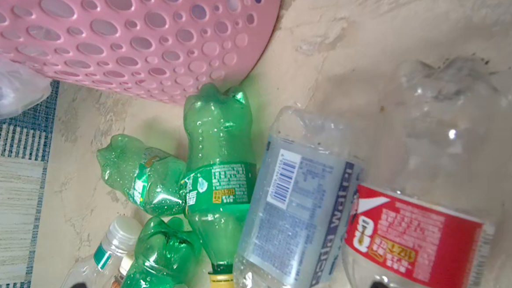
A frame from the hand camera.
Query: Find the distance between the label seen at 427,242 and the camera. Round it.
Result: 13 cm
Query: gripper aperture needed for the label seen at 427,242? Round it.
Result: 3 cm
